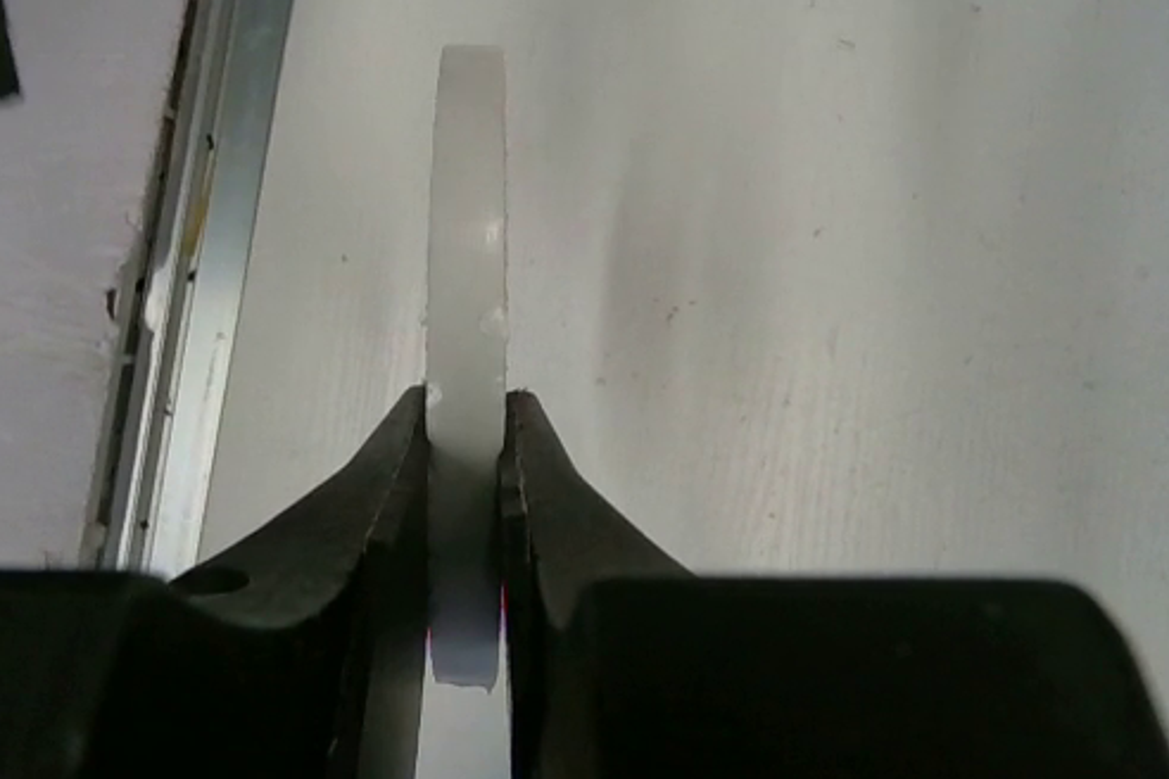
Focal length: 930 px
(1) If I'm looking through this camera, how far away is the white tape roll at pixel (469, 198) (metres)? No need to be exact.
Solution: 0.12 m, roughly.
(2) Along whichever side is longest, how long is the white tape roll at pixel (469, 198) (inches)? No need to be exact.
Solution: Maybe 3 in.
